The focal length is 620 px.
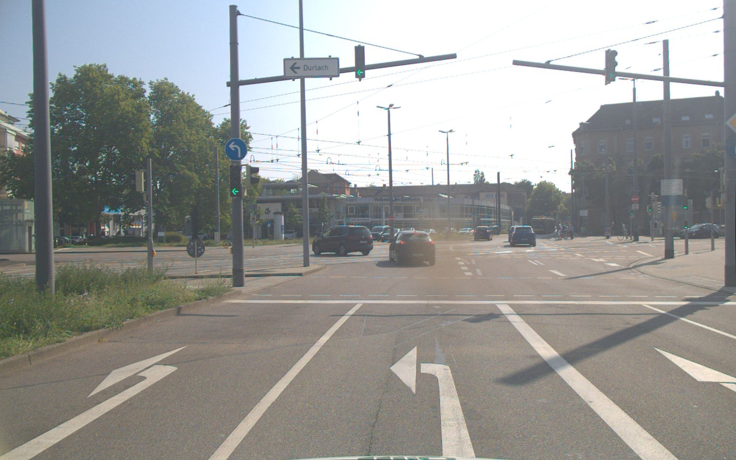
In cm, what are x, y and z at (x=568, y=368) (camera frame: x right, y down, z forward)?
(217, 151, 690)

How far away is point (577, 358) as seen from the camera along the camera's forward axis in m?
7.45

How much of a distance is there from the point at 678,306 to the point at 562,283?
5.45 metres

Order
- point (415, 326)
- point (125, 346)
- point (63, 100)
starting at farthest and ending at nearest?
point (63, 100) → point (415, 326) → point (125, 346)

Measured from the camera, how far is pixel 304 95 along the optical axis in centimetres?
2408

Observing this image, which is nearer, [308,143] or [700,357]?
[700,357]

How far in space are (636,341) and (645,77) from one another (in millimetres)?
10913

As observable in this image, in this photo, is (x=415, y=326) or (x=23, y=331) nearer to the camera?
(x=23, y=331)

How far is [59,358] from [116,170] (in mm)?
72417

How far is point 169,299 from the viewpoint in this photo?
11.4 metres

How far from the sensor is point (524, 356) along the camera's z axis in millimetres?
7576

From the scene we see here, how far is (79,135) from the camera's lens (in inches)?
2741

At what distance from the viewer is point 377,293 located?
49.8 feet

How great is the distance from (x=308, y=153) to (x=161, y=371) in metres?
18.0

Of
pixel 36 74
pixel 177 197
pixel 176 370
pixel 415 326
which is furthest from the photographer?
pixel 177 197

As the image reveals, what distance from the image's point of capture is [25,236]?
51.0 metres

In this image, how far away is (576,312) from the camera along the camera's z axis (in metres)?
11.7

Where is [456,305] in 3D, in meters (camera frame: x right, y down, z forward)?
(1.70, 1.56, 12.74)

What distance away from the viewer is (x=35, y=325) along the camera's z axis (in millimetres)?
8257

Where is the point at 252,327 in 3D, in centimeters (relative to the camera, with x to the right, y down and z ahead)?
(-191, 150, 969)

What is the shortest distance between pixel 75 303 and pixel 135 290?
280 cm

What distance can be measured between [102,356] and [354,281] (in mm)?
11193

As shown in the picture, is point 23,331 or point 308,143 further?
point 308,143
